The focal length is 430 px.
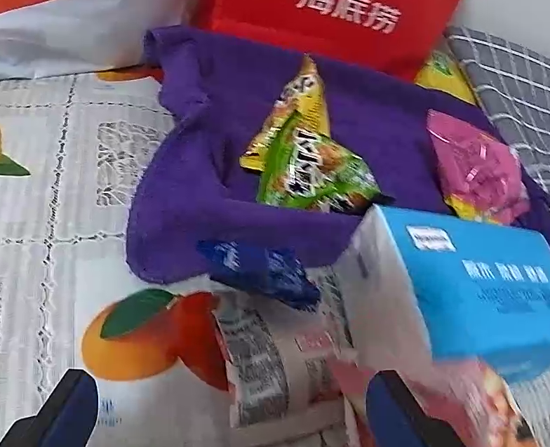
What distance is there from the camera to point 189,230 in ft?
0.655

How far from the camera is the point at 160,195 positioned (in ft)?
0.665

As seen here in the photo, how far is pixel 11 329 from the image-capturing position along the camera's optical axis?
163 mm

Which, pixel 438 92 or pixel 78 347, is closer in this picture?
pixel 78 347

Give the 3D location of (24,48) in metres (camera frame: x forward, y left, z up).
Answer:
(0.264, 0.181, 0.135)

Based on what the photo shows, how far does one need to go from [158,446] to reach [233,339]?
5.7cm

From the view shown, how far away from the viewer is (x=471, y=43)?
1.532ft

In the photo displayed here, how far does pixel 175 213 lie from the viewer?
0.198 meters

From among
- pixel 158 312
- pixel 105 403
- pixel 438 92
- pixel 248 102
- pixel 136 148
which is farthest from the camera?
pixel 438 92

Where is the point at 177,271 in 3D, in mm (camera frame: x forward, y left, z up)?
(205, 47, -23)

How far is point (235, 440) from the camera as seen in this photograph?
0.543ft

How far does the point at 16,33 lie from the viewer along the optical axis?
244mm

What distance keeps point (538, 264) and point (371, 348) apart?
0.125 metres

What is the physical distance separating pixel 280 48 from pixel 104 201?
219 mm

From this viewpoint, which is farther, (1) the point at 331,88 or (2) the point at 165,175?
(1) the point at 331,88

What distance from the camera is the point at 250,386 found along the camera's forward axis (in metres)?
0.173

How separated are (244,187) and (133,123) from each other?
9.1 cm

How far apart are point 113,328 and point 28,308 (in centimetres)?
4.3

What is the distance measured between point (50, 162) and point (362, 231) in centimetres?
18.6

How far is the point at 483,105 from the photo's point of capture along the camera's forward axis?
43.8 centimetres

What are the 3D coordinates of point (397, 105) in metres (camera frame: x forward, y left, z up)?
(0.412, -0.124, 0.119)

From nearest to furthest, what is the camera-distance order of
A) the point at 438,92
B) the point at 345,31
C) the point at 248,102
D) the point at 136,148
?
the point at 136,148, the point at 248,102, the point at 345,31, the point at 438,92

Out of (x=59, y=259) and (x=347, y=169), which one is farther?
(x=347, y=169)
